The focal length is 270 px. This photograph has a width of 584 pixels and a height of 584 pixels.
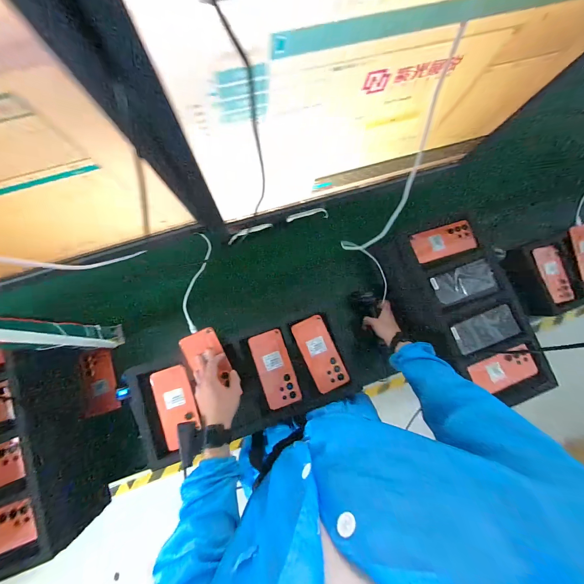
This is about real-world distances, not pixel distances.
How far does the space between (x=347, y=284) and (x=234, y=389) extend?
403mm

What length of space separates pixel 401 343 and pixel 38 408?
82.2cm

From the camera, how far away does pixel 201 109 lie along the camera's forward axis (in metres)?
0.168

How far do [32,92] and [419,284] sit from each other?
2.379ft

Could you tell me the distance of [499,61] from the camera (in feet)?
0.688

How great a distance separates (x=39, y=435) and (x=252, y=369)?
468 millimetres

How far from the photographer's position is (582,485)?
0.253 m

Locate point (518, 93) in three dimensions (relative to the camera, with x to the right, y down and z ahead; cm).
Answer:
(22.6, -19.7, 26.4)

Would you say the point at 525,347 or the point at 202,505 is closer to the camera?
the point at 202,505

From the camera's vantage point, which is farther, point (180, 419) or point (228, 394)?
point (180, 419)

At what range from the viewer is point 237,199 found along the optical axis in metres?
0.315

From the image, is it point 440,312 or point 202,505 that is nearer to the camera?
point 202,505

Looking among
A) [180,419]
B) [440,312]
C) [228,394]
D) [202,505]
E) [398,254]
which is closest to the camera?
[202,505]

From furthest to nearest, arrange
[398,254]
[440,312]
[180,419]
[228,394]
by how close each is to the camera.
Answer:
[398,254] > [440,312] > [180,419] > [228,394]

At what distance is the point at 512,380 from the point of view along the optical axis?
627mm

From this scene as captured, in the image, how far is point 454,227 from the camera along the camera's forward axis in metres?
0.715

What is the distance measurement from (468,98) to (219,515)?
587 mm

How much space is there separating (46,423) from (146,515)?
113.6cm

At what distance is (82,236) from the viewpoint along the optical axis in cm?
32.9

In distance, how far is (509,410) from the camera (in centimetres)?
35.1

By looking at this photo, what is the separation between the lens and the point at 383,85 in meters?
0.194

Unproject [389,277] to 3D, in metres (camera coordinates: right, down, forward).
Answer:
(0.270, -0.040, 0.736)

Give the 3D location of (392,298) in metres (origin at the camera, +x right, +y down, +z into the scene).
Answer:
(0.275, 0.018, 0.729)
